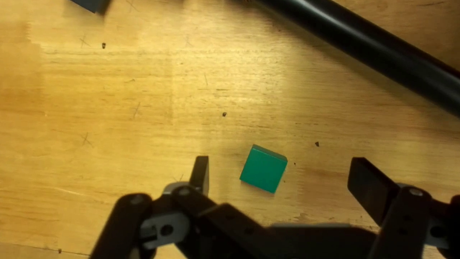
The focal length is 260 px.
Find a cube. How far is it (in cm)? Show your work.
Position in the image: (266, 164)
Opposite edges: (256, 187), (271, 151)
Size in the image = sqrt((271 - 256)^2 + (187 - 151)^2) = 39 px
Actual size ≈ 3.3 cm
Depth = focal length * actual size / size in the image = 260 * 3.3 / 39 = 22.0 cm
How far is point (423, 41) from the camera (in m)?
0.225
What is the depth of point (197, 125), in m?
0.255
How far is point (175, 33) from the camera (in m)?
0.251
